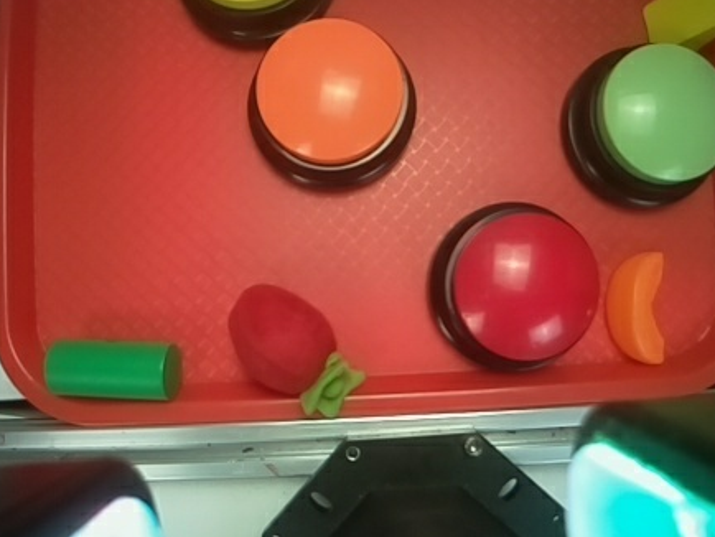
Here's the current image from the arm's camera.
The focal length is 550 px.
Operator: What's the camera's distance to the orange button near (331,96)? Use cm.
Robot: 27.0 cm
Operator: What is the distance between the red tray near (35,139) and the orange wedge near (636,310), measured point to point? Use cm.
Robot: 34.0 cm
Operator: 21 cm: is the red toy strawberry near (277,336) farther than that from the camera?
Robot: Yes
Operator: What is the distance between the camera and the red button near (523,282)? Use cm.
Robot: 25.8 cm
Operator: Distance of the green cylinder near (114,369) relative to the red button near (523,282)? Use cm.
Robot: 20.5 cm
